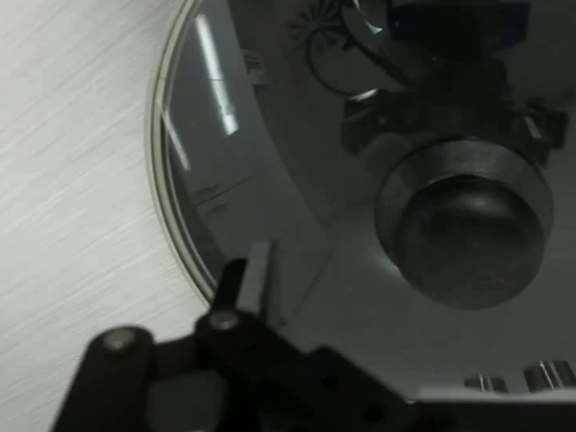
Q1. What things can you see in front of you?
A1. a lid with a knob, a pale surface, gripper parts

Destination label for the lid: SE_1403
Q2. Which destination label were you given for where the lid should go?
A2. SE_1403

Q3. I wonder if the surface at 501,84 is further away from the camera than the knob at 470,251.
A3. Yes

Q4. Tell me which of the surface at 22,227 and the surface at 309,362 sits nearer to the lens.
A4. surface at 309,362

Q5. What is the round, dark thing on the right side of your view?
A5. a black knob

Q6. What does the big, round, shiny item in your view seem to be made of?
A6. It seems to be made of glass, with a rim around its edge.

